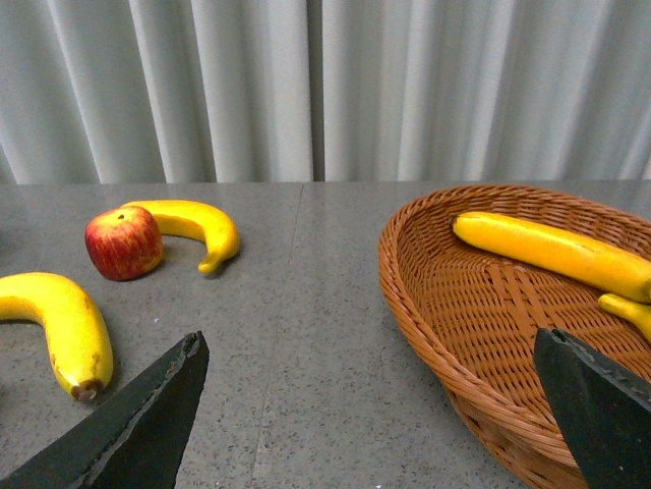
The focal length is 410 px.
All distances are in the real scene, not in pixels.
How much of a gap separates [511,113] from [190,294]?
54.4 centimetres

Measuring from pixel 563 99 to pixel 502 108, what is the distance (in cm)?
8.9

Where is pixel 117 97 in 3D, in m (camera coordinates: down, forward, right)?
(-0.226, 0.597, -0.310)

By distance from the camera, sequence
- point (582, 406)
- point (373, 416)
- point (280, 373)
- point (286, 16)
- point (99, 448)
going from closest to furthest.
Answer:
point (99, 448) < point (582, 406) < point (373, 416) < point (280, 373) < point (286, 16)

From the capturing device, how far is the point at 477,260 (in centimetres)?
40.0

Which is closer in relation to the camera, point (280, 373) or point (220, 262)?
point (280, 373)

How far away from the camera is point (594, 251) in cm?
34.4

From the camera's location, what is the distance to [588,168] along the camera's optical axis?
656mm

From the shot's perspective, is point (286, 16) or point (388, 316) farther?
point (286, 16)

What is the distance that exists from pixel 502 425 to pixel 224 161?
55.4cm

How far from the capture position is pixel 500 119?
0.61 metres

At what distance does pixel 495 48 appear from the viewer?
560 mm

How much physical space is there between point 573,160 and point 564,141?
0.147 ft

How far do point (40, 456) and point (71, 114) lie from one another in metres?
0.70

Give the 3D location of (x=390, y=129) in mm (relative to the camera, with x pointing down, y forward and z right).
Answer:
(-187, 632, 100)

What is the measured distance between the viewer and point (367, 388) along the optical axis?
0.28 m

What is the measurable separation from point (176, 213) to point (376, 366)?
0.29 m

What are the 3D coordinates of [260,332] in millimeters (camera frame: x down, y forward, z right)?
(68, 333, -53)

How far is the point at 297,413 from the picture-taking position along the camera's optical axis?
265mm

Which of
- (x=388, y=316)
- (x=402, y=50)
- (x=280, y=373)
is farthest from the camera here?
(x=402, y=50)

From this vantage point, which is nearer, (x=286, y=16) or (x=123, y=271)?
(x=123, y=271)

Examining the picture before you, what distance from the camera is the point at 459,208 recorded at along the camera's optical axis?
1.362 feet

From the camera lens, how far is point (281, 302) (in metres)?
0.37
